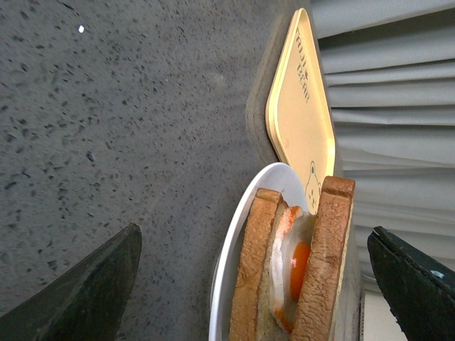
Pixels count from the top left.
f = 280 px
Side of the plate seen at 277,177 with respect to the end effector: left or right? right
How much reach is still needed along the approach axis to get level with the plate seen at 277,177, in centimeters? about 10.9 centimeters
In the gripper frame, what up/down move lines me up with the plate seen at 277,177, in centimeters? 4.1 centimeters down
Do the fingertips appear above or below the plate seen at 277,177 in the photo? below
